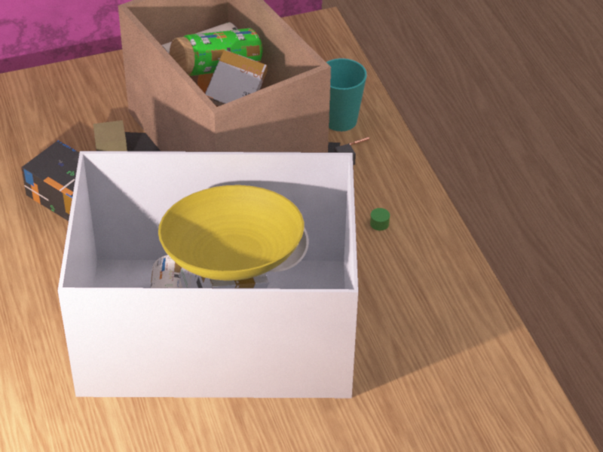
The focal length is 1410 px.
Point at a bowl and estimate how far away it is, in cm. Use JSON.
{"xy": [231, 231], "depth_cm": 195.9}
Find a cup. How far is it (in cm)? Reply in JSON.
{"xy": [345, 93], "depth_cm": 225.6}
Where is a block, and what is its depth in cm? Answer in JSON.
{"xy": [110, 136], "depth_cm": 224.0}
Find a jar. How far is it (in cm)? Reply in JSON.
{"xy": [212, 47], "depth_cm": 216.7}
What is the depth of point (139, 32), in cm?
216.1
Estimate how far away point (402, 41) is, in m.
3.780
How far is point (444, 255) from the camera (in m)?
2.136
